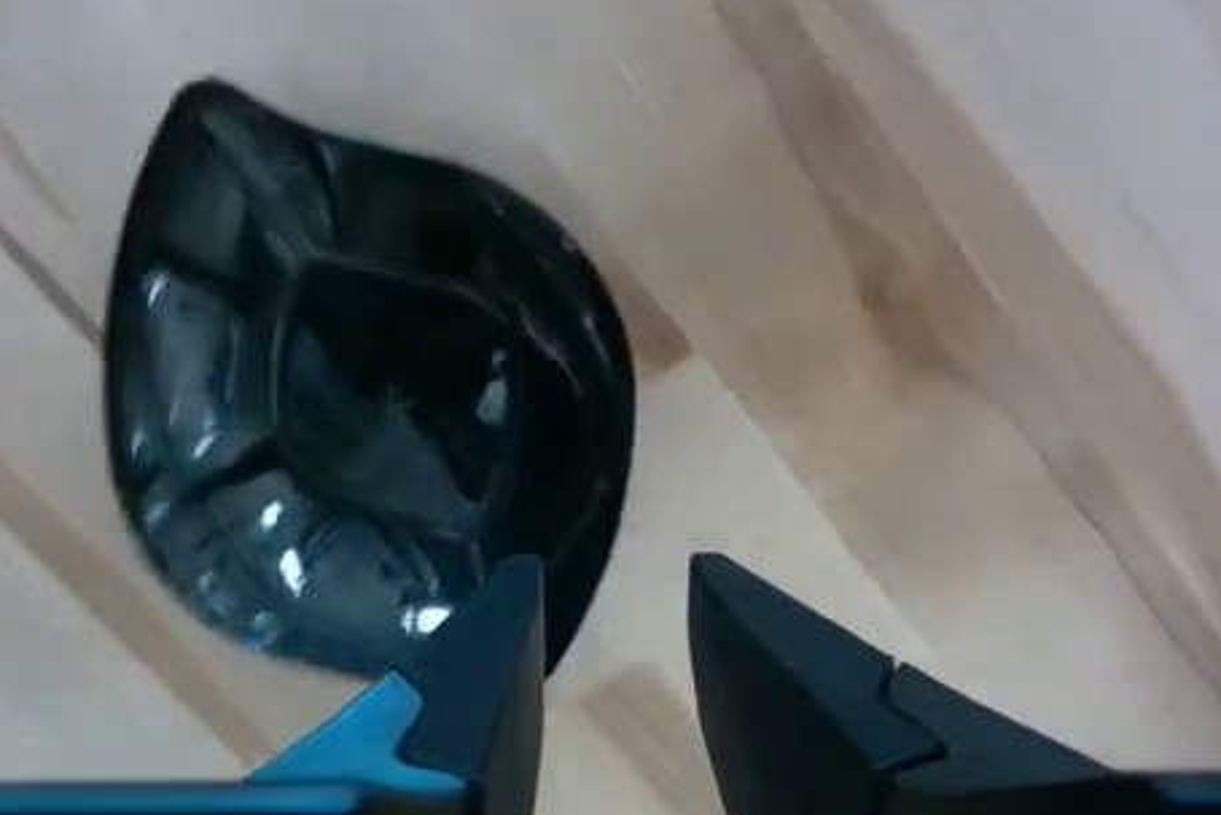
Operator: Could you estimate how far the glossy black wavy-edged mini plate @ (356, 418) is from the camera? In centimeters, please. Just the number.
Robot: 15.4
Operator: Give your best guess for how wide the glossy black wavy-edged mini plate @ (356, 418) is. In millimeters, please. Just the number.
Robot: 89
